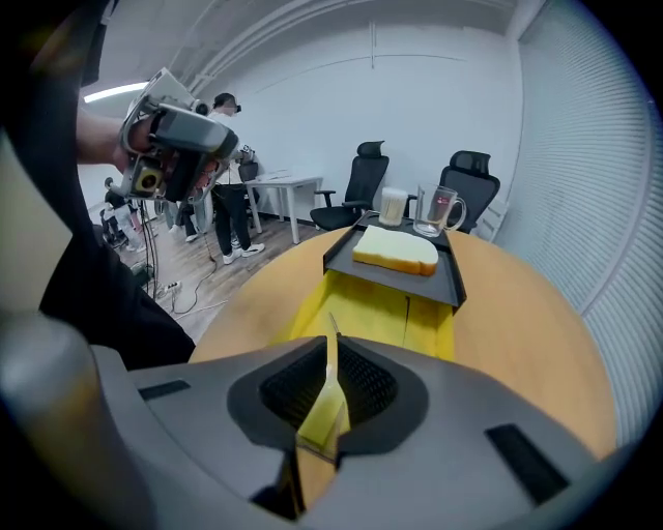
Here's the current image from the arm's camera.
**Question:** Say the depth of the yellow box at pixel (378, 310).
Options: 40.2 centimeters | 23.6 centimeters | 116.1 centimeters | 68.3 centimeters
**Answer:** 23.6 centimeters

**Question:** Which is at less depth: pixel (288, 285) or pixel (348, 147)?
Options: pixel (288, 285) | pixel (348, 147)
**Answer:** pixel (288, 285)

**Question:** How far back from the lens is pixel (409, 165)?
Options: 265.1 centimeters | 186.9 centimeters | 131.8 centimeters | 376.1 centimeters
**Answer:** 131.8 centimeters

**Question:** Camera-to-pixel (456, 268) range?
Options: 98.5 centimeters | 20.8 centimeters | 214.6 centimeters | 45.2 centimeters
**Answer:** 20.8 centimeters

**Question:** Quick sanity check: pixel (297, 153) more than 420 centimeters out from the camera?
Options: Yes | No
**Answer:** No

